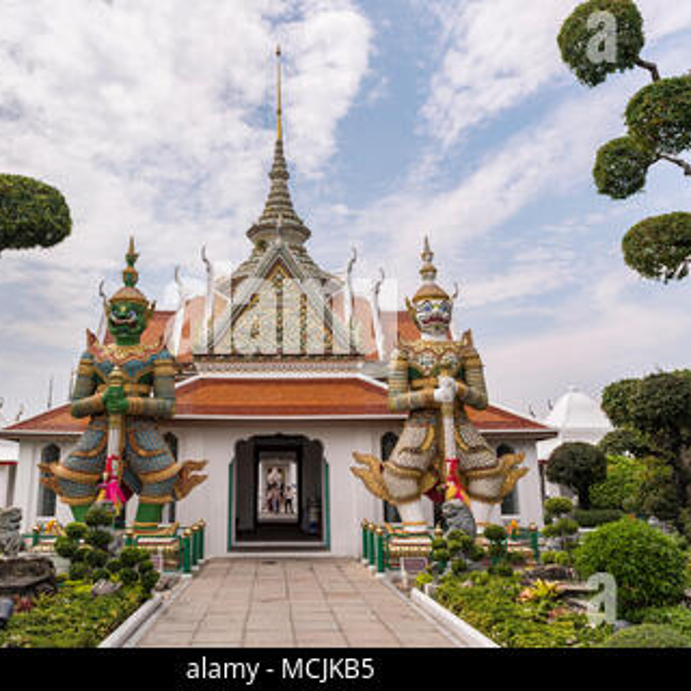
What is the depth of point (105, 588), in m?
6.859
